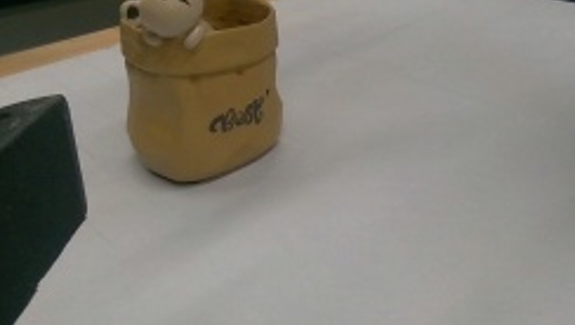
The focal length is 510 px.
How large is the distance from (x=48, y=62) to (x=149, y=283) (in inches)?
12.05

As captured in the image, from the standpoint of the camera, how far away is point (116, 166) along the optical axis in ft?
0.93

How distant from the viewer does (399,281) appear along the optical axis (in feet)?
0.68

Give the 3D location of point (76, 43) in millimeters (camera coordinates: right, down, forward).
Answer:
(-197, -112, 484)

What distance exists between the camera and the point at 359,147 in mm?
293

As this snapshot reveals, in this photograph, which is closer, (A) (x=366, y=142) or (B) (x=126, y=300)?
(B) (x=126, y=300)

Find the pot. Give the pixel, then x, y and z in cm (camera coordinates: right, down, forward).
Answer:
(203, 95), at (-3.9, -3.2, 24.1)

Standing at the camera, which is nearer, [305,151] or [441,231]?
[441,231]

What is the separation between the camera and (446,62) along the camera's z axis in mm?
396

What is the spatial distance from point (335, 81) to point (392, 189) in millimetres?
133

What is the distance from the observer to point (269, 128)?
27.8 centimetres

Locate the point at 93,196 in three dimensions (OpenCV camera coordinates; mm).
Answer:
(-97, 17, 262)

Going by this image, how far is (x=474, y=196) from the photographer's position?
0.25 m

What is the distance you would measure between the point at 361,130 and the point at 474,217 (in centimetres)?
9.5

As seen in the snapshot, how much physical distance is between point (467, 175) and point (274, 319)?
0.445ft

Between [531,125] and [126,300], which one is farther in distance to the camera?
[531,125]

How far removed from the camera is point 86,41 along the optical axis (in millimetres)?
495

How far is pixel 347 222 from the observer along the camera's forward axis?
239 millimetres
